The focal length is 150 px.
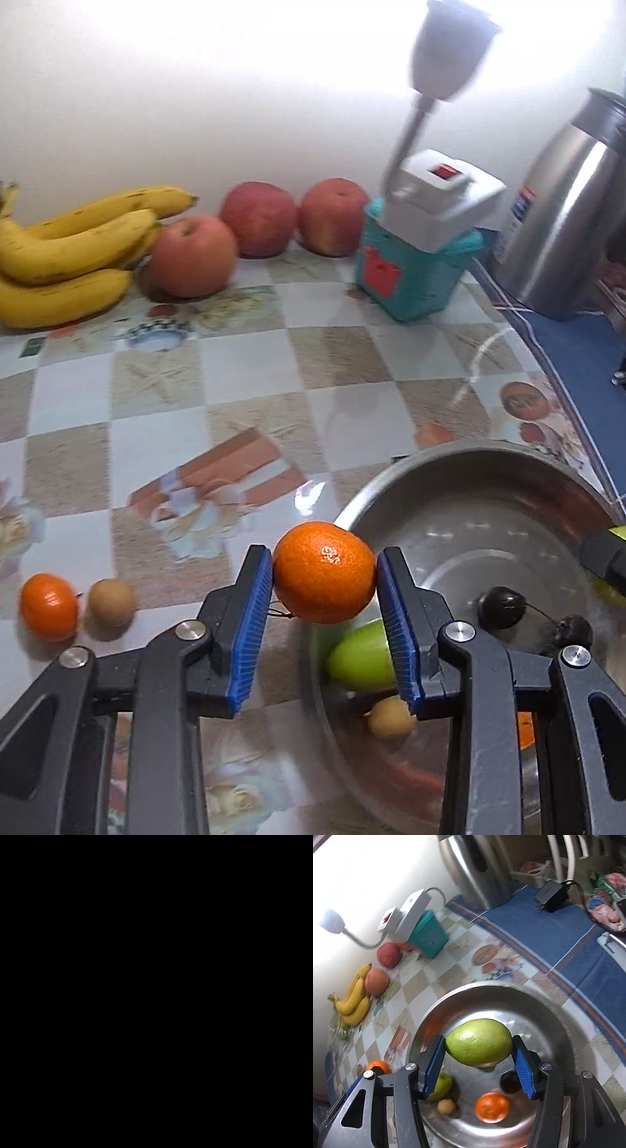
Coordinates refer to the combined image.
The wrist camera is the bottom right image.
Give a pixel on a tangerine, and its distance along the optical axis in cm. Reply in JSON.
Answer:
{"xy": [491, 1107], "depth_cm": 12.4}

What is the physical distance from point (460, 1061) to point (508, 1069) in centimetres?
9.5

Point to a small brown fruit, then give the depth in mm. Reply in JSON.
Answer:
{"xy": [446, 1106], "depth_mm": 153}

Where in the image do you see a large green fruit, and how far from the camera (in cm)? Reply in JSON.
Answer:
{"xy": [478, 1041], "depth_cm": 9.7}

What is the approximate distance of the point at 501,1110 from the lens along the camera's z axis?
0.120 metres

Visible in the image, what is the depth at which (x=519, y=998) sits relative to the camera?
17.7 cm

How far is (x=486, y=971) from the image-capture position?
0.243 metres

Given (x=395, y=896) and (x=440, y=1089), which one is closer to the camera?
(x=440, y=1089)

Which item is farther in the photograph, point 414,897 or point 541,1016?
point 414,897

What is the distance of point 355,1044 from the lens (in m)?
0.339

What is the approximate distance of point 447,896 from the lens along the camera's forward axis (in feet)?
1.354

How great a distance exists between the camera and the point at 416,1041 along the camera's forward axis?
0.686 feet

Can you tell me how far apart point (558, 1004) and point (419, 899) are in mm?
299

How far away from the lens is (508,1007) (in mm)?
195

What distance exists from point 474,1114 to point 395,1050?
196 millimetres

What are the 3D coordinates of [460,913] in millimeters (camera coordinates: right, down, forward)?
(-25, -211, 363)

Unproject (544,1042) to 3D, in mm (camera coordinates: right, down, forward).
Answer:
(92, 63, 159)

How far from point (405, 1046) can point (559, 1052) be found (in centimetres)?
25.6

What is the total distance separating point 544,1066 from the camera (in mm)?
71

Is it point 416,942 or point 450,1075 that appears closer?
point 450,1075
